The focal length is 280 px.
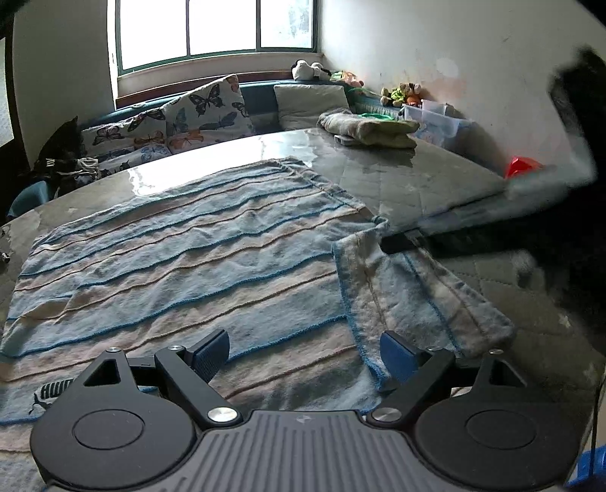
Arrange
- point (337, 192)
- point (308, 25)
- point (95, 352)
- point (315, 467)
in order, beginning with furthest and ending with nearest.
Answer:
point (308, 25)
point (337, 192)
point (95, 352)
point (315, 467)

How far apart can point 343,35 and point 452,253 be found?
288.1 cm

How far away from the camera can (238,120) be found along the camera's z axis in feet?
5.39

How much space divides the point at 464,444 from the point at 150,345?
0.594 ft

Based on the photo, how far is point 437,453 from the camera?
4.3 centimetres

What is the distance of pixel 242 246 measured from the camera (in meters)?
0.25

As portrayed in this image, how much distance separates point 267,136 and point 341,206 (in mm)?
352

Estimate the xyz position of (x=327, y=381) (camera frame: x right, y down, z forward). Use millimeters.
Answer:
(12, 63, 145)

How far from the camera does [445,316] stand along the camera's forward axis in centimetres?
17.7

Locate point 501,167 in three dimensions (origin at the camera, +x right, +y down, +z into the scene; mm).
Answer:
(1216, -616, 1360)

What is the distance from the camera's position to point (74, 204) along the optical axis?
1.126 ft

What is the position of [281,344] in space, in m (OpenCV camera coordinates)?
(-0.014, 0.047, 0.165)

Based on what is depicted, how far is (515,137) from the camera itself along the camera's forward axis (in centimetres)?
119.3

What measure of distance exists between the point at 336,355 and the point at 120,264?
21.4cm

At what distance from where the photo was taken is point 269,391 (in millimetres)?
140

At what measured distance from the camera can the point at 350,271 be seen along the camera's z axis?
0.668ft

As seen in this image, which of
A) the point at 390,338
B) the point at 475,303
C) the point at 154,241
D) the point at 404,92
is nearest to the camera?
the point at 390,338

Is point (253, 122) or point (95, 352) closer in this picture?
point (95, 352)

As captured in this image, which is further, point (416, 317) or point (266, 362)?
point (416, 317)

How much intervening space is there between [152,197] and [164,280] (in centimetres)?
17.3

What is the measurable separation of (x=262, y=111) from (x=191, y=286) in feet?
6.40

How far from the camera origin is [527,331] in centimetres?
16.8

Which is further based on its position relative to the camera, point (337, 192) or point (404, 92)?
point (404, 92)
